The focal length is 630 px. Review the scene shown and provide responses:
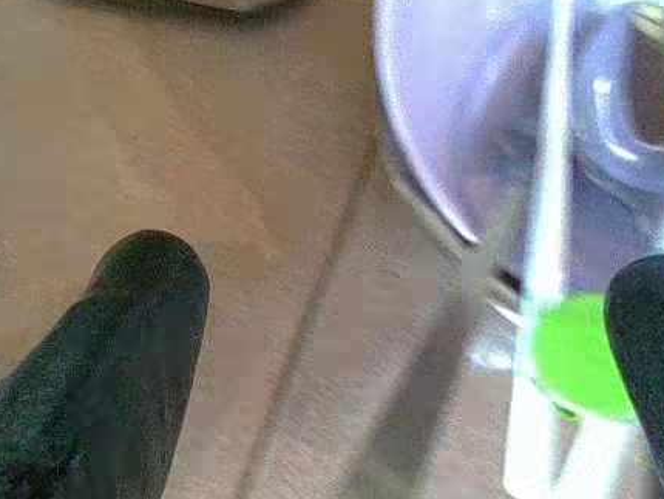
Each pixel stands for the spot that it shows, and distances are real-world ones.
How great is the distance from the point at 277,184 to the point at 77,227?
0.063 meters

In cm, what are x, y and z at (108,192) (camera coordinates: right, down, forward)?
(-7.1, -1.8, 20.3)

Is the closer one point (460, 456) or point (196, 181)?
point (460, 456)

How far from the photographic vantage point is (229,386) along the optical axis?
168mm

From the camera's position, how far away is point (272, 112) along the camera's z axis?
0.216 meters

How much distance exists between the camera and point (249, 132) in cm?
21.2

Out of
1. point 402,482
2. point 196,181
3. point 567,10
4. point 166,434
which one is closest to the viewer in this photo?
point 166,434

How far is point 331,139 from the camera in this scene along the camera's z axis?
208 mm

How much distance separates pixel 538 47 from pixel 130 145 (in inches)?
5.26

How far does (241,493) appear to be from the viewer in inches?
6.08

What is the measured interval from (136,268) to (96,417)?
1.15 inches

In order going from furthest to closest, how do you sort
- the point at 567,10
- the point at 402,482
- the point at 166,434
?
the point at 567,10, the point at 402,482, the point at 166,434

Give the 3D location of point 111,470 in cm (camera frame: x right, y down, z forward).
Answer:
(-2.4, 2.4, 6.8)

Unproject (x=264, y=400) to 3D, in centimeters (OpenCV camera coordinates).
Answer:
(-1.8, 4.0, 16.6)

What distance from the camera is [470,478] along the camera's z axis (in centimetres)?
15.2

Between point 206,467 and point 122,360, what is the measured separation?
96 millimetres

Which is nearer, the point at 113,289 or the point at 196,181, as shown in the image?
the point at 113,289

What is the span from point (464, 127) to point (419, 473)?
9.0 cm

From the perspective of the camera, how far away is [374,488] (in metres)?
0.152

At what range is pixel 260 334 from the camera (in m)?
0.175

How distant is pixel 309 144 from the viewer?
0.208 m

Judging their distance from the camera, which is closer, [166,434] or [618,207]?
[166,434]

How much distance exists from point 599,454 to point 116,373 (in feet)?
0.294
